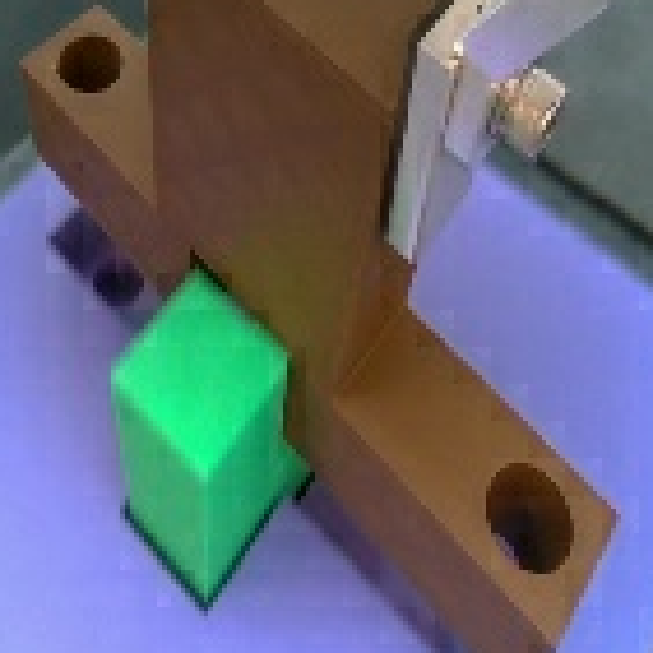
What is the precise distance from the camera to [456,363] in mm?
182

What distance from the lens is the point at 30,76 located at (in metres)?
0.202

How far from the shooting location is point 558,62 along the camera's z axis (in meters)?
0.355

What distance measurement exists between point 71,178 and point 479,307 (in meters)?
0.140

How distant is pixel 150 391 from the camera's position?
0.163 metres

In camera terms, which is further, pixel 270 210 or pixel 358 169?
pixel 270 210

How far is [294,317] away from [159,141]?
45mm

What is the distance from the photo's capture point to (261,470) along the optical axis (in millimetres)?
188

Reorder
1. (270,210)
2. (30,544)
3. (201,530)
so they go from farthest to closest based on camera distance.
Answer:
1. (30,544)
2. (201,530)
3. (270,210)

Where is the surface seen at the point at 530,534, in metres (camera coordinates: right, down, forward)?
(0.049, 0.038, 0.187)

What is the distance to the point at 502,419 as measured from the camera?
0.178 m

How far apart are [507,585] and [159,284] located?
0.356ft

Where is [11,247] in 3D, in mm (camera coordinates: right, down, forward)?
(-109, -20, 240)

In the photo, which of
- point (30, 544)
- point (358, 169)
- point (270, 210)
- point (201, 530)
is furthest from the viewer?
point (30, 544)

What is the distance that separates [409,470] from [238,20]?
84 mm

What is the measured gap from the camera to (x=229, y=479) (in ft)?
0.557

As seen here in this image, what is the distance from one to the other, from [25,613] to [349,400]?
3.84 inches

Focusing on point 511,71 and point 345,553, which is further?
point 345,553

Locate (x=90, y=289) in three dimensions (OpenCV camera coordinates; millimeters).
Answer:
(-80, -9, 238)

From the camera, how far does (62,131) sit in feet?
0.668

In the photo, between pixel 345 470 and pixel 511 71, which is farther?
pixel 345 470

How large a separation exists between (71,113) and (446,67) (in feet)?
0.429

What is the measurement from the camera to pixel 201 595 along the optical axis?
7.72 inches
